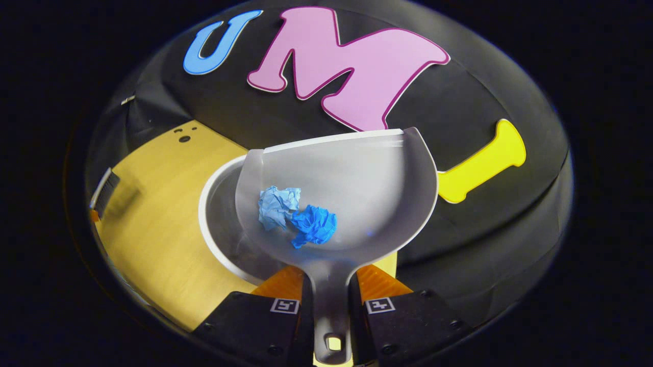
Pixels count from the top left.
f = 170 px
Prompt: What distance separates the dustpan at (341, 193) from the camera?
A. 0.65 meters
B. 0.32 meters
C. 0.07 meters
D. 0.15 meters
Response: D

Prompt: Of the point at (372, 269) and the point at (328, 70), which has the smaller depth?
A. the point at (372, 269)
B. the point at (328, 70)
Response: A

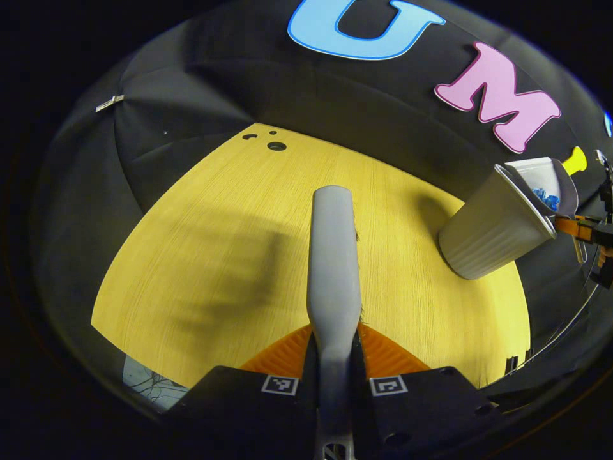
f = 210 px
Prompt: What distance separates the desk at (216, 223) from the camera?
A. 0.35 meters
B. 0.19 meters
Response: A

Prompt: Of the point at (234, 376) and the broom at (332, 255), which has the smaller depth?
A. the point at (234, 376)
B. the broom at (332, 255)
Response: A

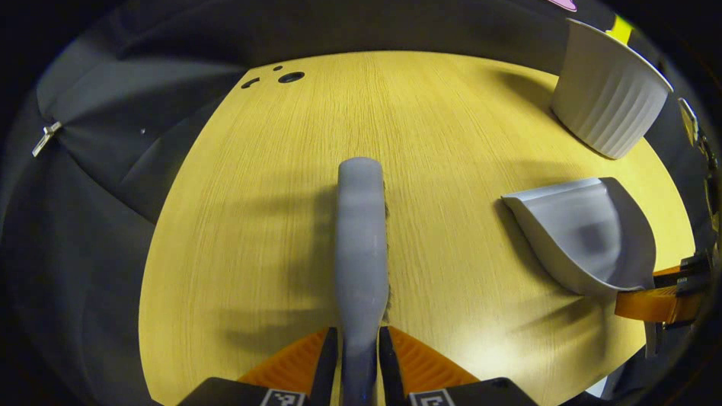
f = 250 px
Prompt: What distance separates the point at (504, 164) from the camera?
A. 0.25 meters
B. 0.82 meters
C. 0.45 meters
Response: A

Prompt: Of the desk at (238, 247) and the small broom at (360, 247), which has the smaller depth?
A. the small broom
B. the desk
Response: A

